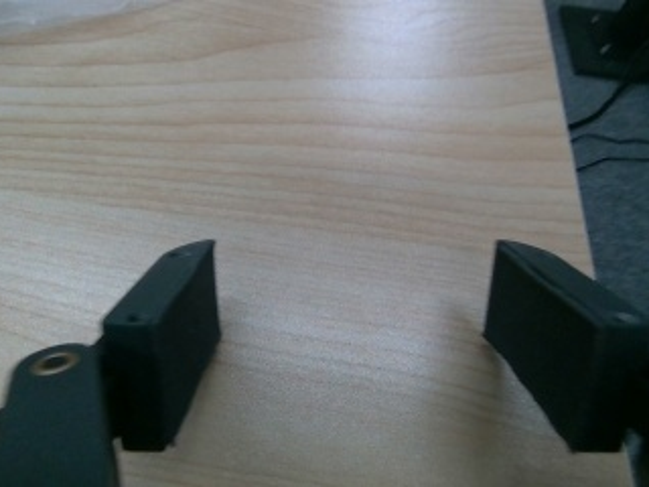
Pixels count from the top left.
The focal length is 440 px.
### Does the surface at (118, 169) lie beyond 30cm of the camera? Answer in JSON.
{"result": false}

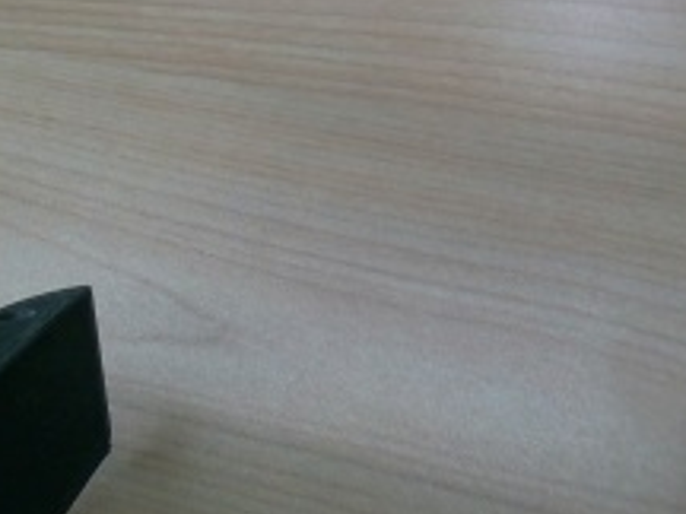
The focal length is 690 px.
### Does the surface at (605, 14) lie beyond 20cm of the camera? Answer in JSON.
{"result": false}

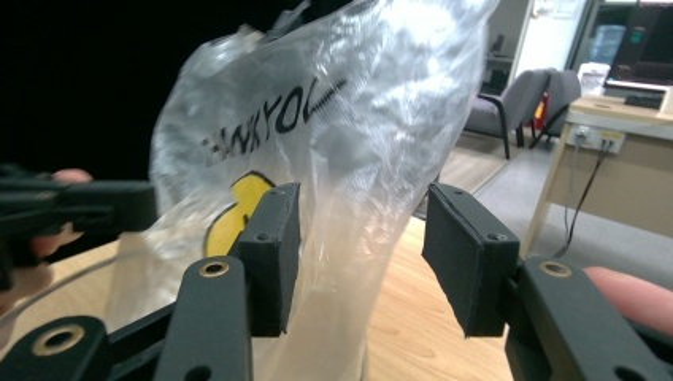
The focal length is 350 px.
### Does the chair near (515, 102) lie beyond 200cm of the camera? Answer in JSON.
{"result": true}

